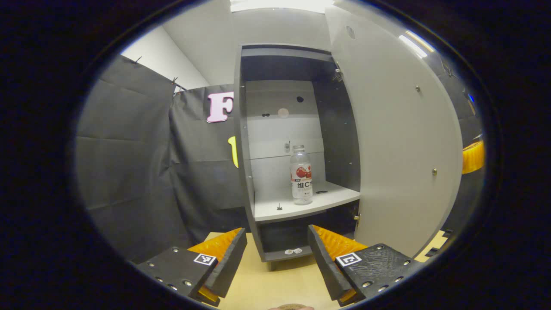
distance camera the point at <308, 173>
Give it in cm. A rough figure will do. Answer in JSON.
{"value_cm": 41}
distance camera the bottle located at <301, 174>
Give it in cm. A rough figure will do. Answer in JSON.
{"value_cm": 41}
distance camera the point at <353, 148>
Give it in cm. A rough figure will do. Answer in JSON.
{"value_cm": 45}
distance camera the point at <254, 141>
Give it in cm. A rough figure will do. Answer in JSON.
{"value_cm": 64}
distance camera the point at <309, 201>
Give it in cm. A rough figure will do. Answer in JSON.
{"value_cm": 43}
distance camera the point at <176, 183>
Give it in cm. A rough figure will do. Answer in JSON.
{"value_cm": 86}
